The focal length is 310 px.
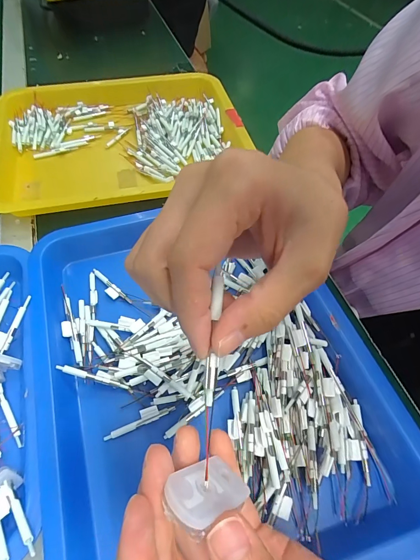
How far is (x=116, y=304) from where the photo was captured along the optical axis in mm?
297

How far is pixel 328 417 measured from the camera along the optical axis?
244mm

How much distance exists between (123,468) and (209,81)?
0.530 metres

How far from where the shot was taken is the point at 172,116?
0.455 m

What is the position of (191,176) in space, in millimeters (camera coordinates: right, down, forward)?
(-8, -42, 129)

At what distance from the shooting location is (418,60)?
0.691 feet

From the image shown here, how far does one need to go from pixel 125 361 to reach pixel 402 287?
237mm

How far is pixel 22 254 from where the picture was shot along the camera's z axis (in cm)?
29.2

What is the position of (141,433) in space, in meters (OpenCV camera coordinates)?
(-0.055, 0.123, 0.234)

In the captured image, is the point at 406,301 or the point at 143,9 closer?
the point at 406,301

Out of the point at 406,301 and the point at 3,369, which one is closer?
the point at 3,369

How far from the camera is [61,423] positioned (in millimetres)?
236

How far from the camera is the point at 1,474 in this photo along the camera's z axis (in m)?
0.192

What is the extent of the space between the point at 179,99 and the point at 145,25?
40.6 cm

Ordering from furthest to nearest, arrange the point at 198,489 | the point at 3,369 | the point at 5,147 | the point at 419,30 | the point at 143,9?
1. the point at 143,9
2. the point at 5,147
3. the point at 3,369
4. the point at 419,30
5. the point at 198,489

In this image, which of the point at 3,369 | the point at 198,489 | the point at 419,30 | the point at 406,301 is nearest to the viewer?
the point at 198,489

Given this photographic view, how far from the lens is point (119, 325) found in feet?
0.911

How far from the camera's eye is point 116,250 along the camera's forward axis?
333 millimetres

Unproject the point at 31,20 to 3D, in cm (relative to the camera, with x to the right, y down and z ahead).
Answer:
(-41.9, -59.8, 71.2)

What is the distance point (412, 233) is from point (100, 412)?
0.919 ft

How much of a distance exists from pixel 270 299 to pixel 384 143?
0.662 feet

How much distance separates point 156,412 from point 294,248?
181mm

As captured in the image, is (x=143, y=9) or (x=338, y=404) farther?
(x=143, y=9)
